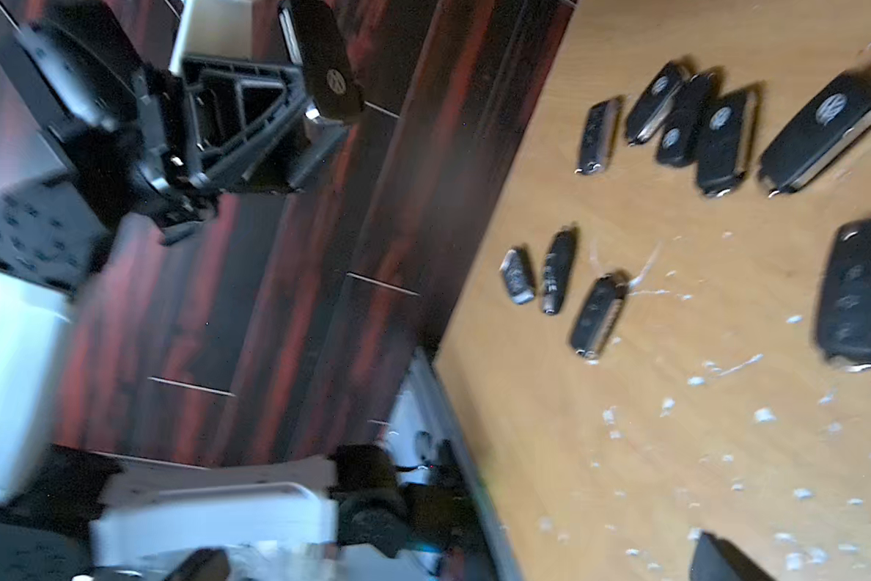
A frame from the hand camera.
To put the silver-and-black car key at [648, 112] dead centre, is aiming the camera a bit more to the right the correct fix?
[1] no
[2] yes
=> 2
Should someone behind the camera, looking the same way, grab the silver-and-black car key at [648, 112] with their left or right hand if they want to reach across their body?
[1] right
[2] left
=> 2
